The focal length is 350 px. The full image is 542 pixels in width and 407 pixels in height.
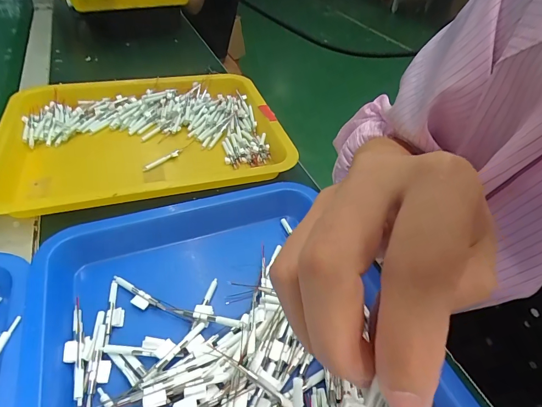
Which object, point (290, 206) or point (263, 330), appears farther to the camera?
point (290, 206)

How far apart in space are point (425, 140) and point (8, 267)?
340 mm

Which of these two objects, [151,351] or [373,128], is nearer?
[151,351]

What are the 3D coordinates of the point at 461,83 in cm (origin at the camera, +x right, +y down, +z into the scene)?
(12.8, -8.0, 23.6)

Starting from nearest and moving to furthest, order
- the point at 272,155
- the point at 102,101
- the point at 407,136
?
the point at 407,136 → the point at 272,155 → the point at 102,101

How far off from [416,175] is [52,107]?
499mm

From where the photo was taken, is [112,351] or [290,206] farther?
[290,206]

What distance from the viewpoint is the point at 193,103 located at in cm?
49.6

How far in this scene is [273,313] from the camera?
269mm

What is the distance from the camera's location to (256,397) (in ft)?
0.773

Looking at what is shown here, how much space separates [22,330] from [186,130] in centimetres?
31.1

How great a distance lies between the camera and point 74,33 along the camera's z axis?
0.785m

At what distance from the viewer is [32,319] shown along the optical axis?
0.242 metres

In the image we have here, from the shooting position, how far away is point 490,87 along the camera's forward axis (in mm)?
221

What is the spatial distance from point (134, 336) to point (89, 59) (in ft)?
1.901

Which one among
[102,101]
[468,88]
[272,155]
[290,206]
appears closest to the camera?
[468,88]

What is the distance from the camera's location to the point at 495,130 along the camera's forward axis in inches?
8.90

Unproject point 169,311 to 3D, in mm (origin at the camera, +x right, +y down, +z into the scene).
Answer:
(-82, 87, 282)

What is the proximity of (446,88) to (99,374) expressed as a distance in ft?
1.018

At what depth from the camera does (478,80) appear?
0.232 metres

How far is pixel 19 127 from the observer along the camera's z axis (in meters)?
0.424

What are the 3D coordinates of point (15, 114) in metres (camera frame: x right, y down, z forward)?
(-0.314, -0.109, 0.425)

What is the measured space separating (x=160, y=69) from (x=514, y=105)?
0.823 metres
